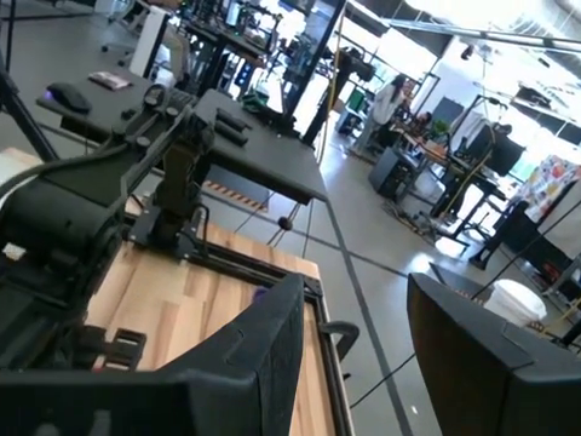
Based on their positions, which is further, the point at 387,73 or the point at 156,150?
the point at 387,73

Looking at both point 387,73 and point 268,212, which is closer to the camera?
point 268,212

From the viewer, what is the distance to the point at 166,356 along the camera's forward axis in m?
0.62

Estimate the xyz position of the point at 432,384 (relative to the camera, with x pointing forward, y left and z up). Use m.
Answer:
(0.085, -0.032, -0.037)

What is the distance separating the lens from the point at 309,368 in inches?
29.06

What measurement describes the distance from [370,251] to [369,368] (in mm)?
1541

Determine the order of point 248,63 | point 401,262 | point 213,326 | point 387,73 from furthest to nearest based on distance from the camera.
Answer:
point 387,73
point 401,262
point 248,63
point 213,326

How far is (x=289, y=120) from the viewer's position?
1.51m

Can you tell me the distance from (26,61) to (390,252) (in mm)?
3403

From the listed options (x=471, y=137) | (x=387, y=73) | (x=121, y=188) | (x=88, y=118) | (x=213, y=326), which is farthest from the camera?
(x=387, y=73)

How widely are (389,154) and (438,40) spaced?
168.3 centimetres

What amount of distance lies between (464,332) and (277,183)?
107.9 cm

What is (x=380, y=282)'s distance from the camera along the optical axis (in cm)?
313.1

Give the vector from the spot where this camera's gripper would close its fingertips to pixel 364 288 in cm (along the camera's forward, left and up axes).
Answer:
(280.4, -54.3, -51.2)

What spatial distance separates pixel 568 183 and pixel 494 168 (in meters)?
0.87

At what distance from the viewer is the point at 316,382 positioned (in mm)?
716

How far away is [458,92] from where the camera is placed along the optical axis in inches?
204.38

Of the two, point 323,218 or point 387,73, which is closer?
point 323,218

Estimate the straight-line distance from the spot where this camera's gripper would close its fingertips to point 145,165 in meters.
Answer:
0.32

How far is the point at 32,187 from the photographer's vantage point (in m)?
0.30

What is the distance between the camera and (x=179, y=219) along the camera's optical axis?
31.62 inches

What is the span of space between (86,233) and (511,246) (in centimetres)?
541.7

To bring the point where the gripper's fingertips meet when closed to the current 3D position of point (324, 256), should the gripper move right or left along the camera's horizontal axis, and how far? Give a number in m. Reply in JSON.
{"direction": "right", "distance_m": 0.256}

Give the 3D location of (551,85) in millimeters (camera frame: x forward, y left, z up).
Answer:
(4847, -3410, 1734)

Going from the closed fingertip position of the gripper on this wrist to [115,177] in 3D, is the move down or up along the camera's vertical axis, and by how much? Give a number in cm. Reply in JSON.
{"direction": "up", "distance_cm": 5.3}

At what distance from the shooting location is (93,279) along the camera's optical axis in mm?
322

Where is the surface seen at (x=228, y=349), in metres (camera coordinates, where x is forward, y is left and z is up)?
(0.065, 0.010, -0.021)
